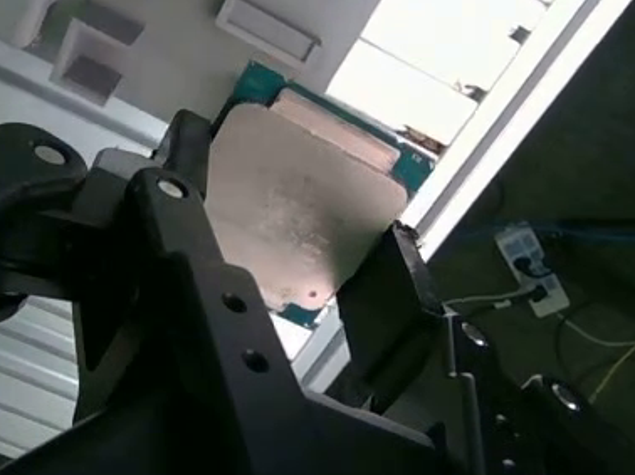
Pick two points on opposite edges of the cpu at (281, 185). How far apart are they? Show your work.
Actual span ≈ 4.4 cm
Edges: (214, 131), (367, 254)
Span in the image = √((367 - 214)² + (254 - 131)²) = 196 px
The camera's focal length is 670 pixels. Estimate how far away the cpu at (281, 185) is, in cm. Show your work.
Distance = focal length · actual span / span in the image = 670 · 4.4 / 196 = 15.0 cm
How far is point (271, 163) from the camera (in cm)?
13.7
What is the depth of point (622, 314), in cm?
144.3
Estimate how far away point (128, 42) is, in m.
0.345
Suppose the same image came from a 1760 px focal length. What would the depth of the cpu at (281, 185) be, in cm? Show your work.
Distance = focal length · actual span / span in the image = 1760 · 4.4 / 196 = 39.5 cm
